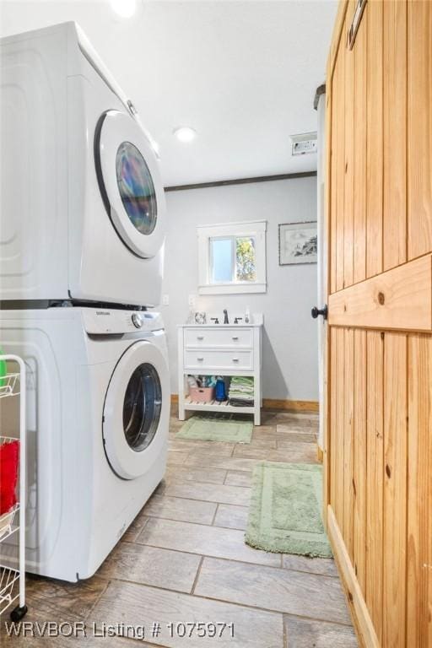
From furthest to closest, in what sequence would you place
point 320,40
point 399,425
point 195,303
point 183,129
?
point 195,303, point 183,129, point 320,40, point 399,425

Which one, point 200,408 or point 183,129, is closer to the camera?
point 183,129

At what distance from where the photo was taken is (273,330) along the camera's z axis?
2.86 m

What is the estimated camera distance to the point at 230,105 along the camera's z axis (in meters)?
1.90

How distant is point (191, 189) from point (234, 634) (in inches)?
126

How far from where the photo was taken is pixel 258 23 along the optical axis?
1.38 m

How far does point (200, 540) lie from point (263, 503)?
14.4 inches

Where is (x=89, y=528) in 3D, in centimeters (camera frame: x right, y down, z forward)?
(-38, 61, 87)

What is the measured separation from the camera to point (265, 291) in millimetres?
2879

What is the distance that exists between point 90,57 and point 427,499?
56.7 inches

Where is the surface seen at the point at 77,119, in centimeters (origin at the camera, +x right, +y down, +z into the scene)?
(-42, -63, 88)

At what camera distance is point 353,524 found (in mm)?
843

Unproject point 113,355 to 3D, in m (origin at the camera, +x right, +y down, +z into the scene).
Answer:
(-0.34, 0.11, 0.97)

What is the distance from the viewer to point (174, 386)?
3.10m

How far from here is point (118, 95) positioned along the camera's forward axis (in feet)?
3.67

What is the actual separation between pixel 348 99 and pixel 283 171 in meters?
2.02

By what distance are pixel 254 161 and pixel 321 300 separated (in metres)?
1.52

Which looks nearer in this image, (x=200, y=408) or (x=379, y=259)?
(x=379, y=259)

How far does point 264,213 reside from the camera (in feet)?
9.45

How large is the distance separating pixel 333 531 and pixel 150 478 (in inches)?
30.2

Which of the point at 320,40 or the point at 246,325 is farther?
the point at 246,325

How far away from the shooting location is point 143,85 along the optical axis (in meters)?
1.74

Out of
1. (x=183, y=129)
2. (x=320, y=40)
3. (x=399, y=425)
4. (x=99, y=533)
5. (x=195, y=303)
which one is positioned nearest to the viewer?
(x=399, y=425)
